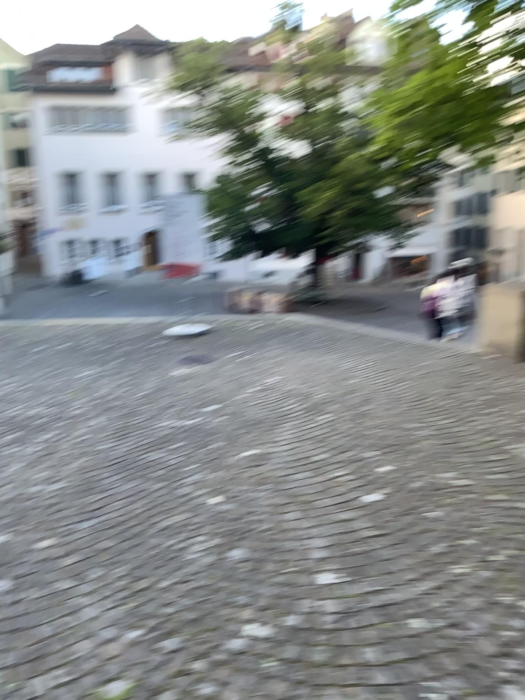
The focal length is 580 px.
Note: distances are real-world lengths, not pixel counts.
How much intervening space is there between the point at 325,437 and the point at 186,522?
1.58 metres

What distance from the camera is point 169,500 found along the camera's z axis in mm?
3199

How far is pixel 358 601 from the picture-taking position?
85.7 inches

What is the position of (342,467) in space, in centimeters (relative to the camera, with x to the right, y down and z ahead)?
(50, 78, 363)

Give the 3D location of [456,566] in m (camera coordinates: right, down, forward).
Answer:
(0.81, 0.93, 2.41)

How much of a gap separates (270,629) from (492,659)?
0.72 m

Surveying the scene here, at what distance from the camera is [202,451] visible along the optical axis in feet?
13.2

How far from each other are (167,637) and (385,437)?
2541mm

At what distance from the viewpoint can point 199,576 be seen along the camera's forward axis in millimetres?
2379

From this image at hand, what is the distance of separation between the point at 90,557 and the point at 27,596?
337 millimetres

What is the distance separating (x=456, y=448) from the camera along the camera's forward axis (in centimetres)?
393

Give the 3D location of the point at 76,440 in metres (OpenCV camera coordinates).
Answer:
(-1.39, 0.74, 4.36)

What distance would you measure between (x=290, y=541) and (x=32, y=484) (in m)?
1.74

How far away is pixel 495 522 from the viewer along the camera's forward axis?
9.25ft

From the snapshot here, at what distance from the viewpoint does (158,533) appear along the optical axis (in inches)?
110

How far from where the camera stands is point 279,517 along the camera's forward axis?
116 inches

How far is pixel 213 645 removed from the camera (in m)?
1.93
